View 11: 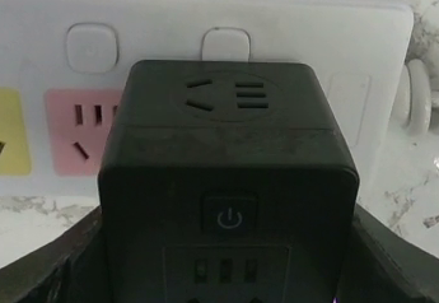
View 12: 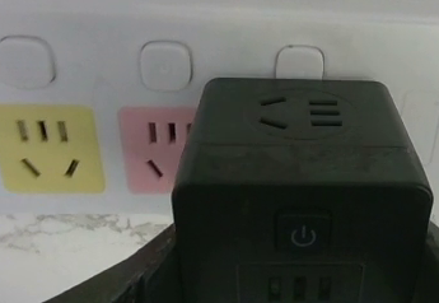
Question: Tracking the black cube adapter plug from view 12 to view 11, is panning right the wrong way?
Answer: Yes

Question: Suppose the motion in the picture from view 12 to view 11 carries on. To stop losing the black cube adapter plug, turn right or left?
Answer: Left

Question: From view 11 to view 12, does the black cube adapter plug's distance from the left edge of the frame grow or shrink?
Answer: Grow

